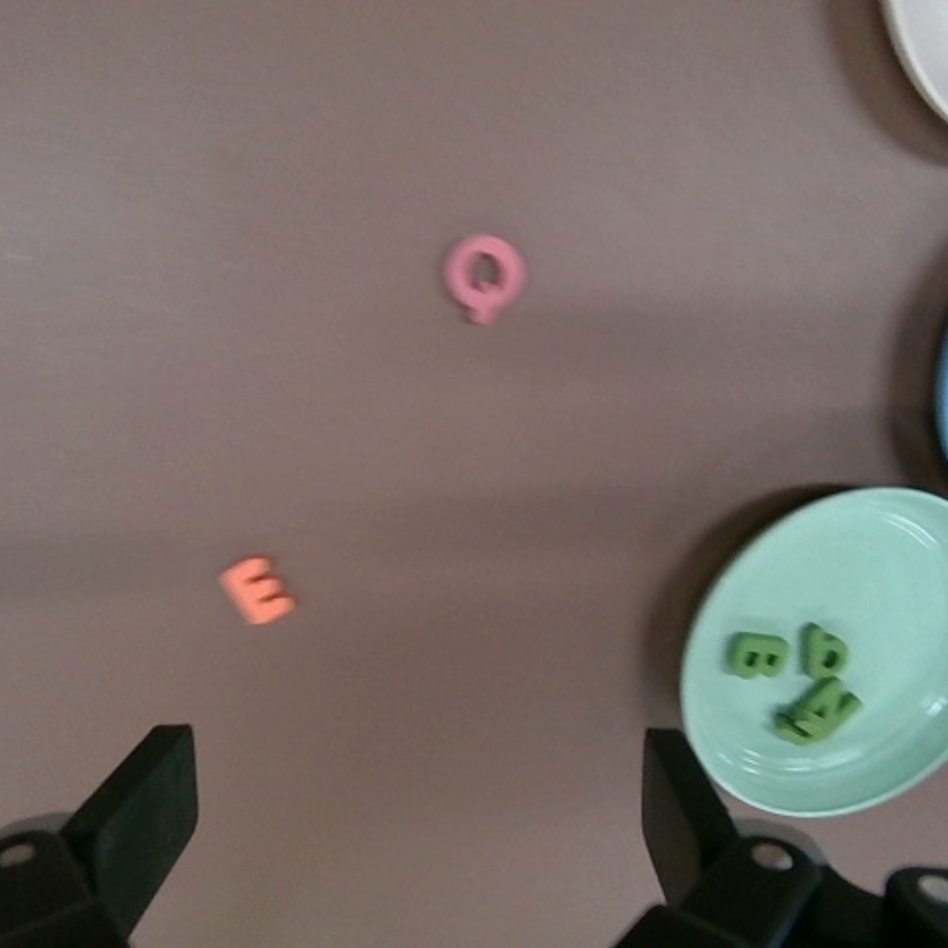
Give the lateral move that would center the gripper on the plate at (887, 567). I need it in cm. Reply in plain English. Lining my fingers up with the plate at (887, 567) takes a sideways move of 24.8 centimetres to the right.
Tool tip moves 60 centimetres along its heading. Still short of the plate at (887, 567) afterwards? no
